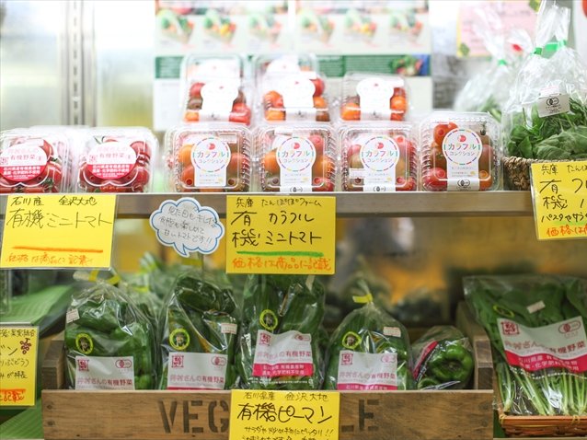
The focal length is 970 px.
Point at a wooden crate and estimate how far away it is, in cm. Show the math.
Position in the image: (214, 409)
Opposite edges: (45, 409), (490, 409)
Span in the image = 490 - 45 = 445 px
Physical span ≈ 54.5 cm
Distance from the camera = focal length × physical span / span in the image = 970 × 54.5 / 445 = 118.8 cm
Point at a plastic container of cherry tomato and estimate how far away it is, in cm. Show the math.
Position in the image: (209, 157)
Opposite edges: (166, 154), (249, 160)
Span in the image = √((249 - 166)² + (160 - 154)²) = 83 px
Physical span ≈ 10.5 cm
Distance from the camera = focal length × physical span / span in the image = 970 × 10.5 / 83 = 122.7 cm
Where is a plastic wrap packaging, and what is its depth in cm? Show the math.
Position in the image: (542, 343)
Opposite edges: (500, 277), (586, 413)
Span in the image = √((586 - 500)² + (413 - 277)²) = 161 px
Physical span ≈ 22.1 cm
Distance from the camera = focal length × physical span / span in the image = 970 × 22.1 / 161 = 133.1 cm
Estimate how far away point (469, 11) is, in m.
1.550
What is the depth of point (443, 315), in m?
1.551
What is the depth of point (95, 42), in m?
1.547
